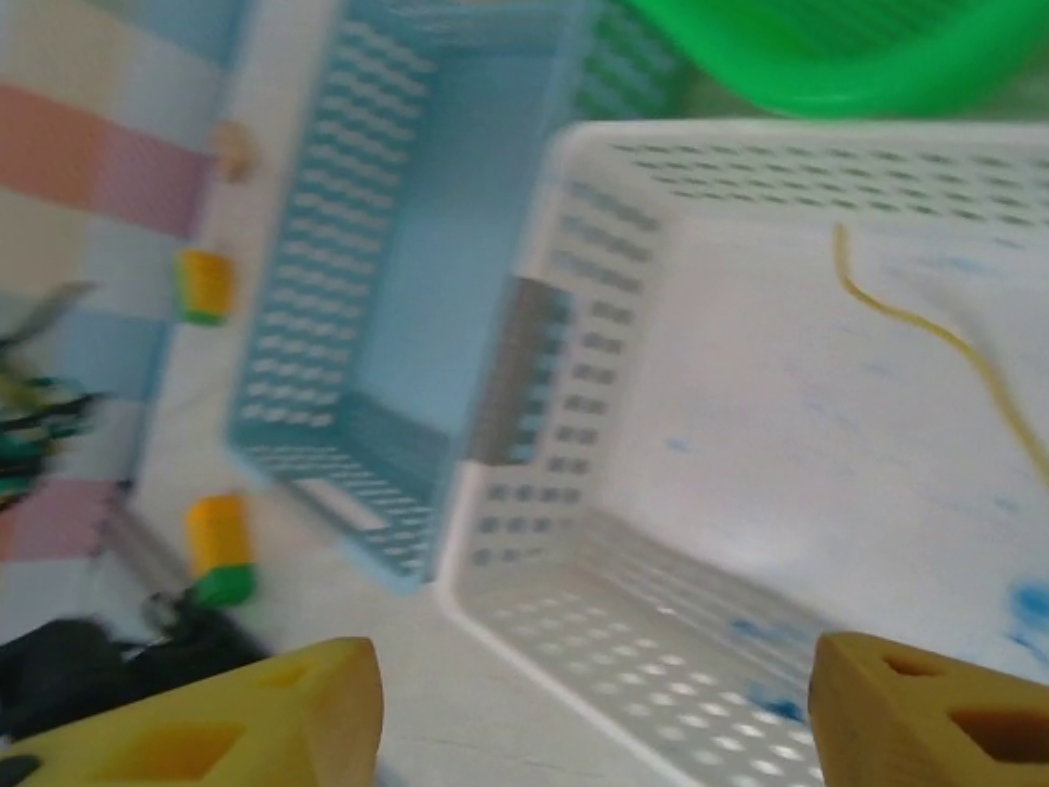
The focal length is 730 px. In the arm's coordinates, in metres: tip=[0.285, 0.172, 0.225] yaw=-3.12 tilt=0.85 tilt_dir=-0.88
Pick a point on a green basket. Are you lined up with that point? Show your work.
Green basket: at (843, 65)
Where the gripper would land, going straight down: (930, 575)
Error right in the image ≈ 0.007 m (measured in the arm's xy plane; from this camera angle, the point appears left of the landing spot)
Error up in the image ≈ 0.151 m
Image right, in the arm's axes = (cos(yaw), sin(yaw)) = (cos(-3.12), sin(-3.12)) = (-1.000, -0.022)
Image up, in the arm's axes = (-sin(yaw), cos(yaw)) = (0.022, -1.000)
Move = error right × image right + error up × image up = 0.007 × (-1.000, -0.022) + 0.151 × (0.022, -1.000) = (-0.004, -0.151) m
Target = tip + move = (0.285, 0.172) + (-0.004, -0.151) = (0.281, 0.021) m
Length of the move = √((-0.004)² + (-0.151)²) = 0.151 m
Lined up (within 0.02 m)? 0.151 ≥ 0.02, so no
